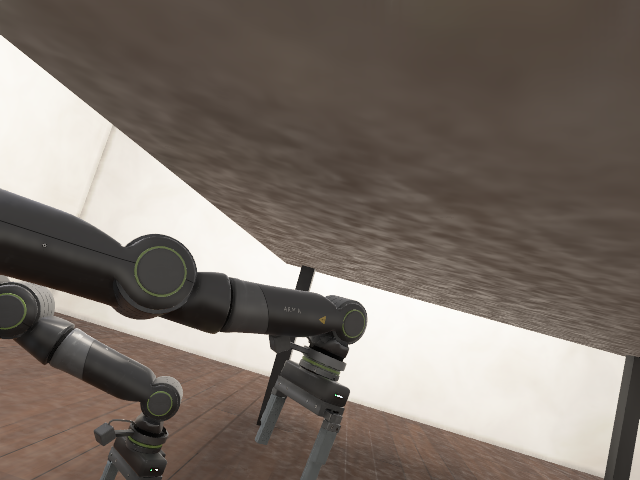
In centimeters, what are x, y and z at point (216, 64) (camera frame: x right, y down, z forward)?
(-7.8, -13.3, 34.6)

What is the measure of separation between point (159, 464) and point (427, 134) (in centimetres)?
72.2

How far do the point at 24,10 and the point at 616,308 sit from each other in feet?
3.367

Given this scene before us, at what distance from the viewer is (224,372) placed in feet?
9.244

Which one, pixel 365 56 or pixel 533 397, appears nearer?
pixel 365 56

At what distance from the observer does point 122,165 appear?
3.420 m

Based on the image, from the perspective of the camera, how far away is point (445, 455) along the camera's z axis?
2308mm

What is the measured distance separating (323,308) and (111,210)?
123.67 inches

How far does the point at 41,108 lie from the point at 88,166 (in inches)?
24.65

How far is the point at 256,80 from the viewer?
13.93 inches

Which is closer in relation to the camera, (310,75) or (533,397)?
(310,75)

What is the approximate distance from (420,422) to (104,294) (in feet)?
9.432

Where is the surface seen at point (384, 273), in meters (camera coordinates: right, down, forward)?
(0.203, 0.105, 1.435)

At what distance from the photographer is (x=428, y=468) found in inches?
78.55

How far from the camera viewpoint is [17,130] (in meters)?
2.627

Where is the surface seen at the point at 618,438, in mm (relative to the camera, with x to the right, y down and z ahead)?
(1195, 795, 1828)

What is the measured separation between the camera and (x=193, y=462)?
4.481ft

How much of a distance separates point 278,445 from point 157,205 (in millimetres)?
2177

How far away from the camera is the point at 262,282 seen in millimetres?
3206

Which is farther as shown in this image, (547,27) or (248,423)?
(248,423)

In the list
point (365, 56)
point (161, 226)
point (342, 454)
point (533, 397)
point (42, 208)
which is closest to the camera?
point (365, 56)

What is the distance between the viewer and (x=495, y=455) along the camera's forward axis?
2.637 metres

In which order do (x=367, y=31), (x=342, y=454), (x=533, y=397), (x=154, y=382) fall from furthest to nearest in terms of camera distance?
(x=533, y=397)
(x=342, y=454)
(x=154, y=382)
(x=367, y=31)
